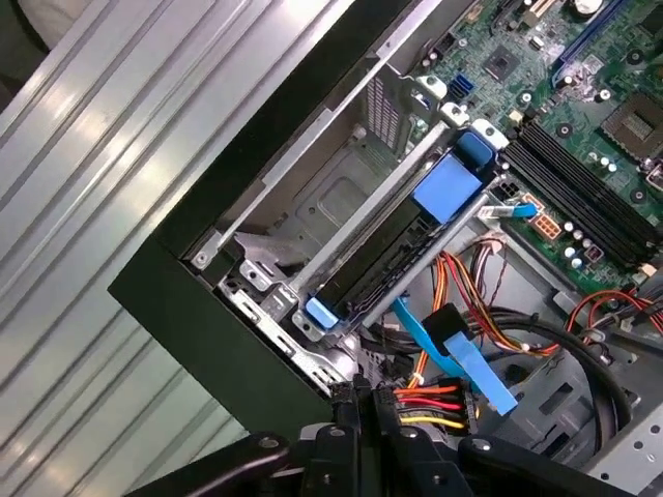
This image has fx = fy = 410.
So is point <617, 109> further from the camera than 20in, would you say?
no

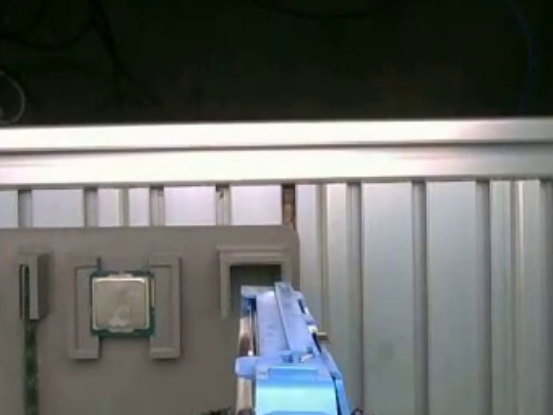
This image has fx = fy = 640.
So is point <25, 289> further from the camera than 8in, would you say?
yes

